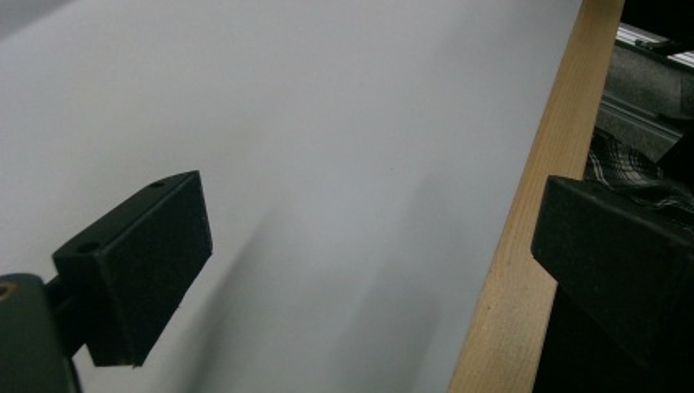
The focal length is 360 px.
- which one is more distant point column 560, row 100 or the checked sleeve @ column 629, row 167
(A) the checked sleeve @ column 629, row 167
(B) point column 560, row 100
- A
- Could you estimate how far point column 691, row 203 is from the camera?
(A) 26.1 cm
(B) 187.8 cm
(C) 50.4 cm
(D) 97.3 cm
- A
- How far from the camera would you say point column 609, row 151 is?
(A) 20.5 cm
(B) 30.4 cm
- B
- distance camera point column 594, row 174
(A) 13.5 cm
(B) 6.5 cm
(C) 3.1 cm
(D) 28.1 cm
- D
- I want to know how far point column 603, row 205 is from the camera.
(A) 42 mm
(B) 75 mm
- B
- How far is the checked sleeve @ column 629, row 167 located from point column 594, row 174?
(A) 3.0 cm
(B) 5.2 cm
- B
